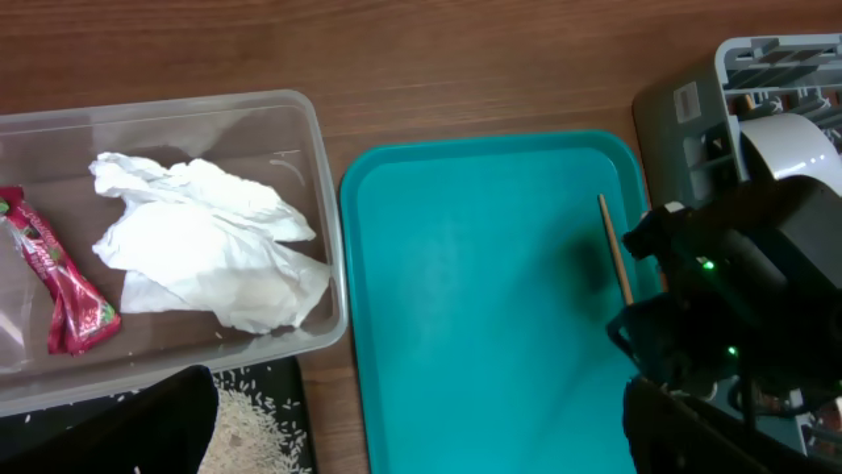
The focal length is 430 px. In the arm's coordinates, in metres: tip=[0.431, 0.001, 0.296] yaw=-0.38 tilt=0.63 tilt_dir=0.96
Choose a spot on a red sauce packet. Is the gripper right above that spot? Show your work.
Red sauce packet: pixel (59, 282)
Going straight down, the gripper lands at: (365, 324)
Gap right in the image ≈ -0.237 m
Gap up in the image ≈ 0.032 m
Image right, in the arm's axes = (cos(yaw), sin(yaw)) = (cos(-0.38), sin(-0.38)) = (0.929, -0.371)
Image up, in the arm's axes = (-sin(yaw), cos(yaw)) = (0.371, 0.929)
Move = gap right × image right + gap up × image up = -0.237 × (0.929, -0.371) + 0.032 × (0.371, 0.929) = (-0.208, 0.118) m
New position = tip + move = (0.431, 0.001) + (-0.208, 0.118) = (0.223, 0.119) m
Length of the move = √((-0.208)² + 0.118²) = 0.239 m
Lined up (within 0.02 m)? 0.239 ≥ 0.02, so no
